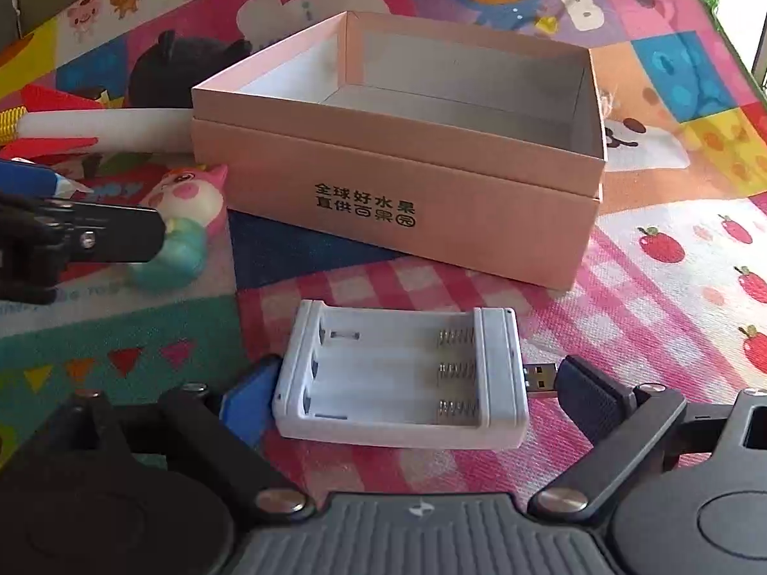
- From the camera's view, the white battery charger is on which side of the black plush toy: left or right?
- right
- If you listed the objects in the order a Hebrew reader scans a line, which comes first, the red-and-white foam rocket or the white battery charger?
- the white battery charger
- Which half of the photo, right or left, would you crop off to keep the black plush toy?
- right
